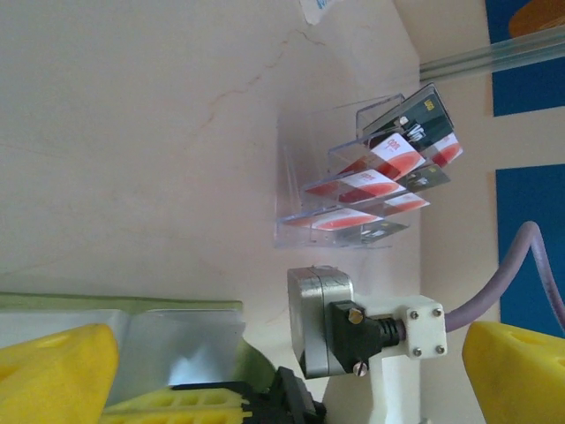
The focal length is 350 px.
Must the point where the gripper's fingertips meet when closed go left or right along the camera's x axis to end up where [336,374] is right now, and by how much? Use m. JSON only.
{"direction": "right", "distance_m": 0.020}

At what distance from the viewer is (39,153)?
0.137 metres

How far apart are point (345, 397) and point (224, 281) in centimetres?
10.3

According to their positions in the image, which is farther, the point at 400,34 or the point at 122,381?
the point at 400,34

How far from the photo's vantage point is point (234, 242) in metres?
0.231

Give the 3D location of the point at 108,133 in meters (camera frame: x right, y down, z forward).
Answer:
(-0.082, -0.036, 0.161)

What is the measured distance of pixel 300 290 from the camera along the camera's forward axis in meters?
0.138

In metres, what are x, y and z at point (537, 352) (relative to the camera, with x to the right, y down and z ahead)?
(0.053, 0.029, 0.071)

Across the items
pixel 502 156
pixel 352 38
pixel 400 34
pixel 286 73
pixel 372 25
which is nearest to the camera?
pixel 286 73

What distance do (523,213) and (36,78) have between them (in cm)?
75.6

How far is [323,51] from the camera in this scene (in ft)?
1.149

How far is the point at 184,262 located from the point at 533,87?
77.6cm

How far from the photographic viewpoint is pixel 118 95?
6.55 inches

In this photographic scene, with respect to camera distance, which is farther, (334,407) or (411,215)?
(411,215)

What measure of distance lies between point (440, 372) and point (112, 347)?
2.432 feet

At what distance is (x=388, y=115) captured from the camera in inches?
9.08

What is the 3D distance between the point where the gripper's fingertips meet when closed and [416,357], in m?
0.062

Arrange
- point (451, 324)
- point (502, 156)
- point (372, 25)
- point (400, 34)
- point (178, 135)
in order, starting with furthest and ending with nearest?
point (502, 156) → point (400, 34) → point (372, 25) → point (178, 135) → point (451, 324)

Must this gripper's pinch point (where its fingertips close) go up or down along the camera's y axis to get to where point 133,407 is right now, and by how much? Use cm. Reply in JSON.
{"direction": "down", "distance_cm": 4.9}

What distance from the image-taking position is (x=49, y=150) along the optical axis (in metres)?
0.141

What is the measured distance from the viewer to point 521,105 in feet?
2.229

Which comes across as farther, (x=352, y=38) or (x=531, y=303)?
(x=531, y=303)

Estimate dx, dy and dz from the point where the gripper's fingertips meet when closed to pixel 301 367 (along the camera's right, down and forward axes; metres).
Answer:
(0.006, 0.031, 0.052)

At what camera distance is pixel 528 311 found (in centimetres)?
62.0

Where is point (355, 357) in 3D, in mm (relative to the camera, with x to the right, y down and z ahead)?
(27, 54, 128)

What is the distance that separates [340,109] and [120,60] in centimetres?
25.8

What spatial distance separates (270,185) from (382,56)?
362 millimetres
